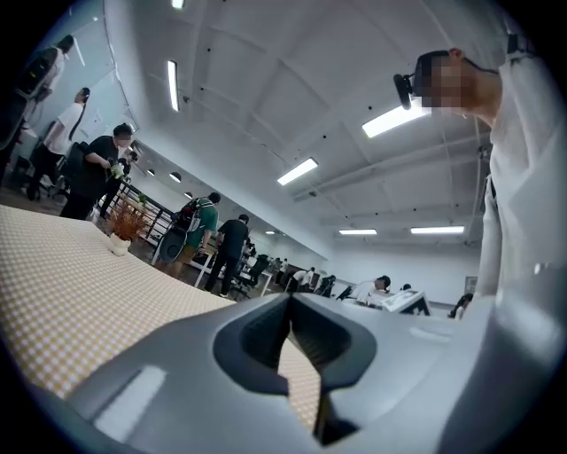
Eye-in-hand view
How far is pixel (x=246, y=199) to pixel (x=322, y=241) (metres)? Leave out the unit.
3.33
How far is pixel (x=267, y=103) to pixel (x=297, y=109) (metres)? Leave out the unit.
0.62
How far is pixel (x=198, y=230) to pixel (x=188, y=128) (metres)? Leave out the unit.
3.30
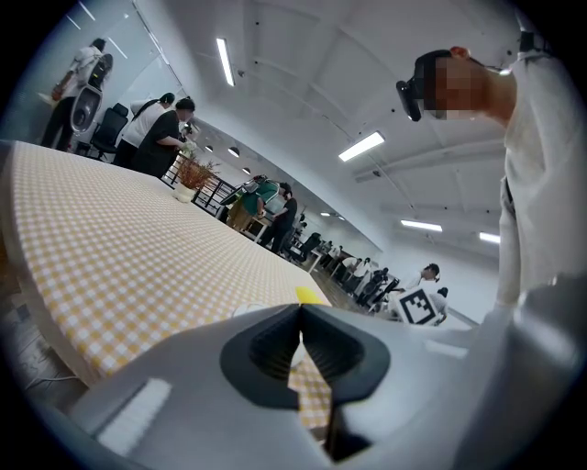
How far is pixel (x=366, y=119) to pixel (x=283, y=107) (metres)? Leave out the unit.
2.21
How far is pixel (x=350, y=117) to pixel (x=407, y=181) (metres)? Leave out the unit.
1.96
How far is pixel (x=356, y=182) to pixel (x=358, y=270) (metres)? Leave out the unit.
2.99
